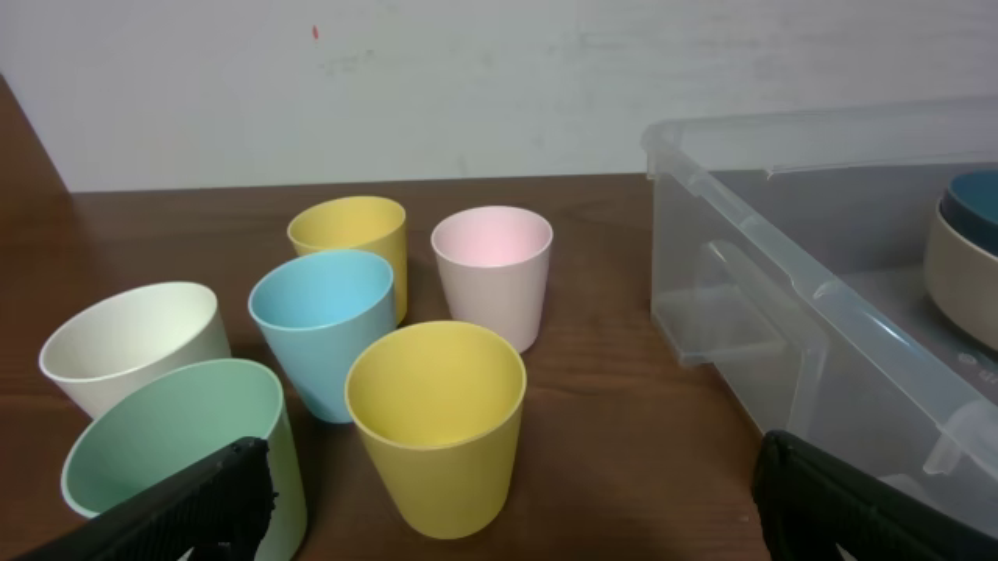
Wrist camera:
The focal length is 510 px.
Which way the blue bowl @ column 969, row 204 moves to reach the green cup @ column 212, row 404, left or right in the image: left.
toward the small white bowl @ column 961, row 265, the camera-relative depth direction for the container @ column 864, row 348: farther
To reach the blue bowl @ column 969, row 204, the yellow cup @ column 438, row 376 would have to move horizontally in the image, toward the right.
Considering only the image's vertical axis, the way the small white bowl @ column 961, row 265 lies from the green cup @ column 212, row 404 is up.
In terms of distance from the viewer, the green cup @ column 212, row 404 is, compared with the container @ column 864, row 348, farther.
